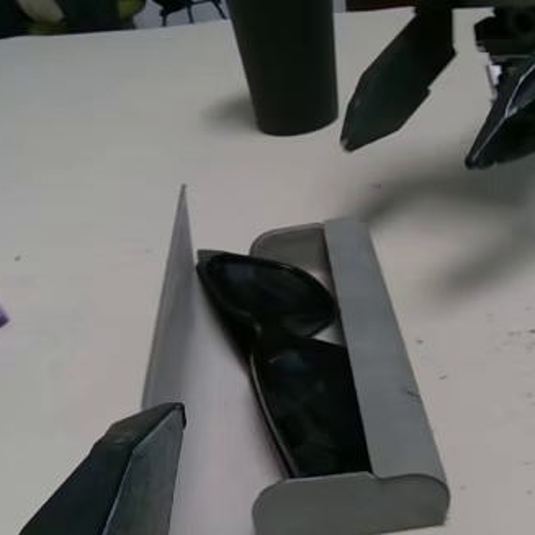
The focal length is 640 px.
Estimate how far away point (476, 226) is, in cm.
31.3
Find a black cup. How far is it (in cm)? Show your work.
Position in the image: (278, 0)
Opposite edges: (240, 48), (333, 44)
Apparent size = √((333 - 240)² + (48 - 44)²) = 93 px
Actual size ≈ 6.1 cm
Distance = focal length · actual size / apparent size = 640 · 6.1 / 93 = 42.0 cm
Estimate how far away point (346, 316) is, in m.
0.230
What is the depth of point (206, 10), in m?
2.310
